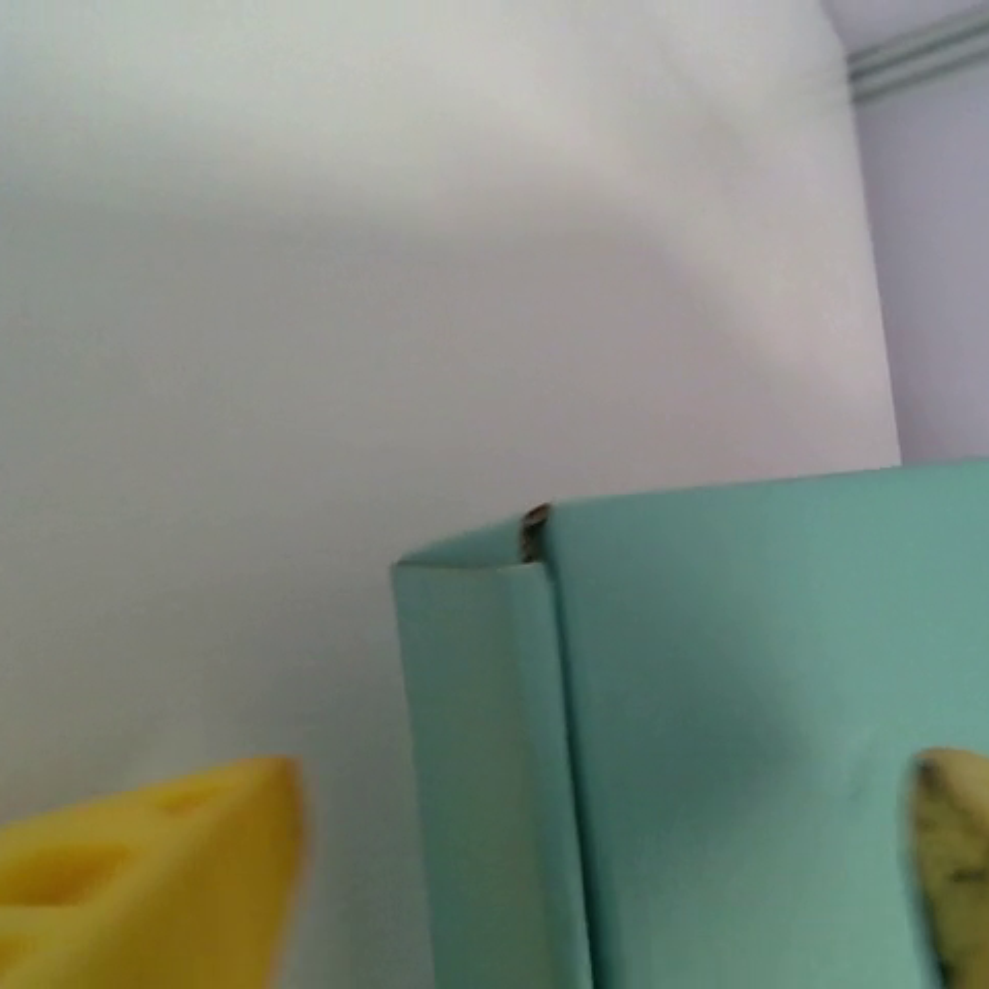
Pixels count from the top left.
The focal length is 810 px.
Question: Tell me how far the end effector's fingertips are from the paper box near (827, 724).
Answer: 2.8 centimetres

